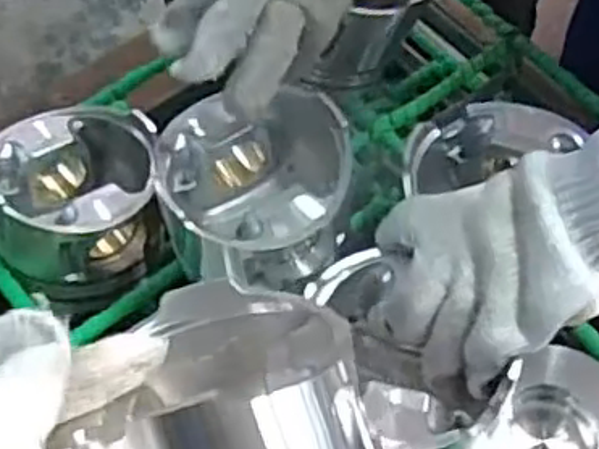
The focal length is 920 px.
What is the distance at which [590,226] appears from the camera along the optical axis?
0.420m

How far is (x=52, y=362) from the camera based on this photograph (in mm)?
301

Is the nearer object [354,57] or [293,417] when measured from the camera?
[293,417]

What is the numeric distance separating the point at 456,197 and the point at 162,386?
0.180 meters

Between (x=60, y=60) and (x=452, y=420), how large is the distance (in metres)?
1.095

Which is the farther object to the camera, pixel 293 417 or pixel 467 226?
pixel 467 226

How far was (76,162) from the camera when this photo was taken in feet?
2.192

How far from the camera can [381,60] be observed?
620mm

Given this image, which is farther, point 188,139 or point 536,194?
point 188,139

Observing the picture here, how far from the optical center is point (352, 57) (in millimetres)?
618

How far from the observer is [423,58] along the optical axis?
82.2 centimetres

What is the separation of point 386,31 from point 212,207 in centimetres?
16.1

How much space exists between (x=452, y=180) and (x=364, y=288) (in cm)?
10.1

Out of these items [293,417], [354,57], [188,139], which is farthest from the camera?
[354,57]

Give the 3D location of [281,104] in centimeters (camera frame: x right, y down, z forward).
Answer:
(-1.0, -7.4, 57.1)

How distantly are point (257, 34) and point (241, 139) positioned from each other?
0.270 feet

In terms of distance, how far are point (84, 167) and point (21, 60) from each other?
30.11 inches

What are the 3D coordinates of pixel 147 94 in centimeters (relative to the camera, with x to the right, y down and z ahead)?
(-11.4, -10.0, 72.3)

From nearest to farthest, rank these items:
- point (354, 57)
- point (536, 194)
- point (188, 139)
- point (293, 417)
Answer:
point (293, 417) → point (536, 194) → point (188, 139) → point (354, 57)

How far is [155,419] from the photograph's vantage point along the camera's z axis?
12.16 inches

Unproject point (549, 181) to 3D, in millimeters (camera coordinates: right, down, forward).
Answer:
(124, -21, 442)

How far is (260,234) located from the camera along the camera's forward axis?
525 mm

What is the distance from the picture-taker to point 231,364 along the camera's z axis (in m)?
0.386
